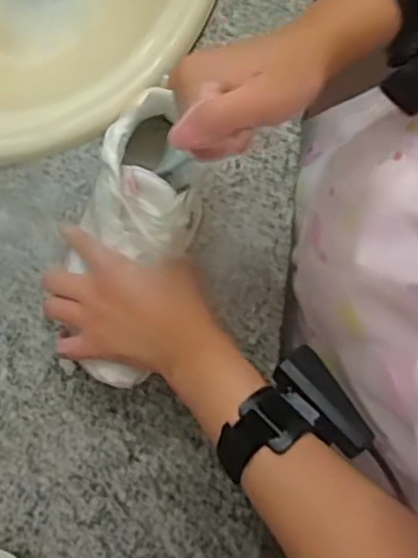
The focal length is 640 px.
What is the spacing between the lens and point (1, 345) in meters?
0.562

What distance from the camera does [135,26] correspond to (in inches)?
26.63

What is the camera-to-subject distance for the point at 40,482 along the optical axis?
55.6 cm

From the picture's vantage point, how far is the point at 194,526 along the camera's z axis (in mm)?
568

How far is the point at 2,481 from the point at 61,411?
7.2 cm

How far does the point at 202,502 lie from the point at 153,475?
43mm

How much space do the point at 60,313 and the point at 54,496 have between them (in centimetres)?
15.3

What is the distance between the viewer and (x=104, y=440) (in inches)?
22.29

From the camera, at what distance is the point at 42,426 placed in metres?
0.561

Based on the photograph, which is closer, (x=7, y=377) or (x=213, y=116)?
(x=213, y=116)

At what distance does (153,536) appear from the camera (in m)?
0.565

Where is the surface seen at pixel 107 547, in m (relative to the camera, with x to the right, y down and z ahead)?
(-0.085, 0.205, 0.560)

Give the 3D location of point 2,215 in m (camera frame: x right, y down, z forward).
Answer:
(-0.189, -0.056, 0.570)

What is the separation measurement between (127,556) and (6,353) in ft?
0.598

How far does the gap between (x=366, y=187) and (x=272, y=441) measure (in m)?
0.169

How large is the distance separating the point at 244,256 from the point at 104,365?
0.163 m

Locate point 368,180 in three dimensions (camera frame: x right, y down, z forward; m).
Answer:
(0.103, -0.067, 0.441)

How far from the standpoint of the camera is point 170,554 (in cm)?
56.5

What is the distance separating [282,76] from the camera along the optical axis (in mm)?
344
